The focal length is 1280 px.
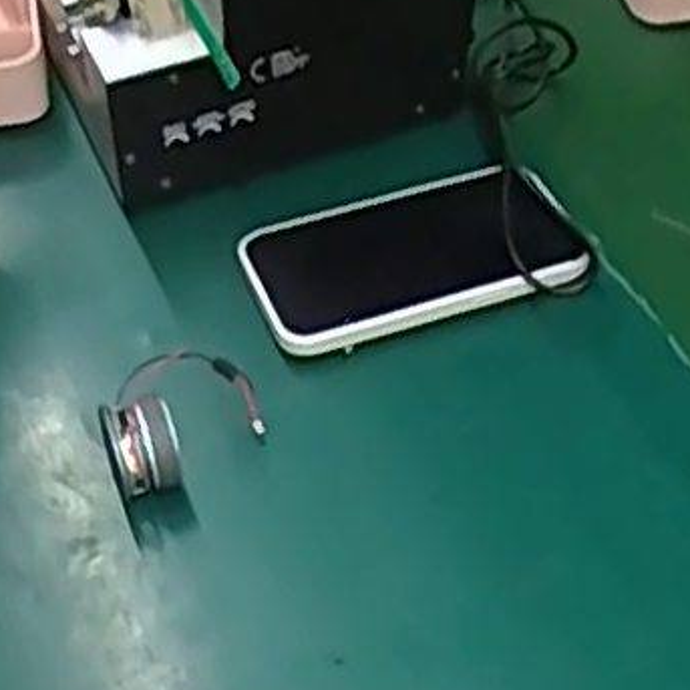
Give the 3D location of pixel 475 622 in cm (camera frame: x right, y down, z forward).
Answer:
(4.8, 10.3, 47.7)

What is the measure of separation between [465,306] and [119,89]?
0.591 feet

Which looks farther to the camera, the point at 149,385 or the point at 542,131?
the point at 542,131

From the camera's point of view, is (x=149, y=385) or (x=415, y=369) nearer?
(x=149, y=385)

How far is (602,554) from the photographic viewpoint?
1.613ft

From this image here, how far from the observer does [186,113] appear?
1.891 feet

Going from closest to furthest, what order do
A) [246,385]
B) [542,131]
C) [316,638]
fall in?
[316,638] < [246,385] < [542,131]

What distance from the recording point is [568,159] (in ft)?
2.519

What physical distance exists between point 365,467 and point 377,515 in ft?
0.078

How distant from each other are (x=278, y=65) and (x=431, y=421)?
178mm

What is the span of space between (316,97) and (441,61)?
6.6cm

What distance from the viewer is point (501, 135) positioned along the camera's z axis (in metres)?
0.633

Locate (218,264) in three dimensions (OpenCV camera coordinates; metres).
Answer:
(-0.058, -0.037, 0.590)

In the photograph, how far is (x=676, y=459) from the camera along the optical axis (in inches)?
20.60

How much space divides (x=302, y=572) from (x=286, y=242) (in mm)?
164

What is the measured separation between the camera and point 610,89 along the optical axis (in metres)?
0.758

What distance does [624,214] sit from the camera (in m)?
0.782

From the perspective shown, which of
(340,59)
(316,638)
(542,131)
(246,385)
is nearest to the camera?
(316,638)

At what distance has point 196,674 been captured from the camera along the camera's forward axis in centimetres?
46.8

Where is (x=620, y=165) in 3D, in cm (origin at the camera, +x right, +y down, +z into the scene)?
(16.5, -10.7, 77.6)

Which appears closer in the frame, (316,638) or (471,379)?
(316,638)

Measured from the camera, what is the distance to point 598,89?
0.758m

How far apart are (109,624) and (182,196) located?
0.722 ft
